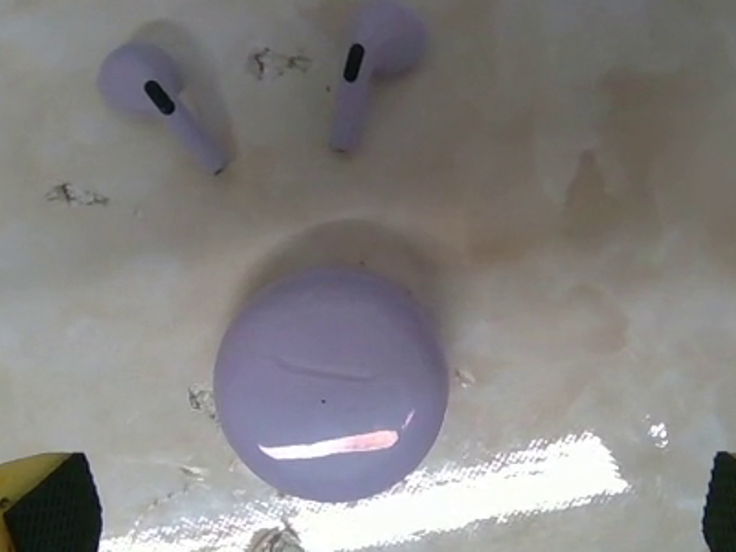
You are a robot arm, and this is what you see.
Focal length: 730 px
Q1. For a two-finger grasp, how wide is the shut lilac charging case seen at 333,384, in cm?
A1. 5.0 cm

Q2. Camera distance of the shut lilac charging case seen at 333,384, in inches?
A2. 5.9 in

